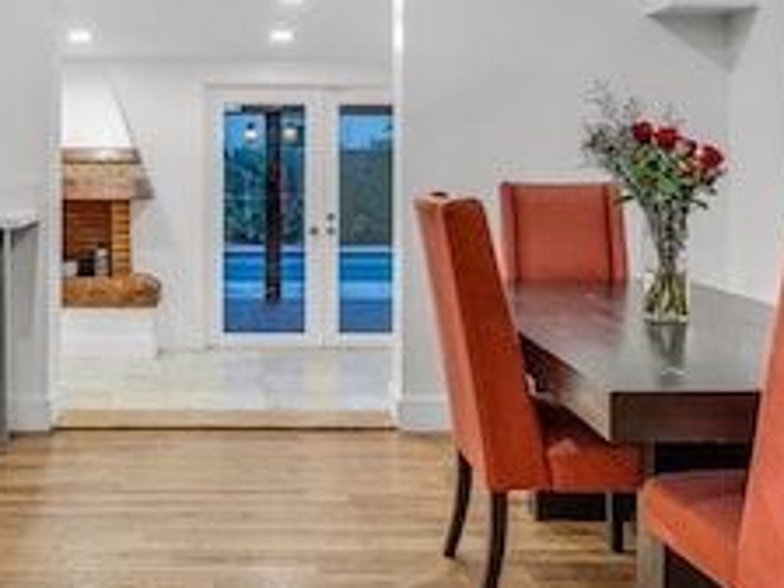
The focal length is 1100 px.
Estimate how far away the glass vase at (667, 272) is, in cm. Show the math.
Edges: (667, 208), (667, 323)
True span ≈ 32.7 cm
Apparent span = 323 - 208 = 115 px
Depth = focal length × true span / apparent span = 1100 × 32.7 / 115 = 312.8 cm
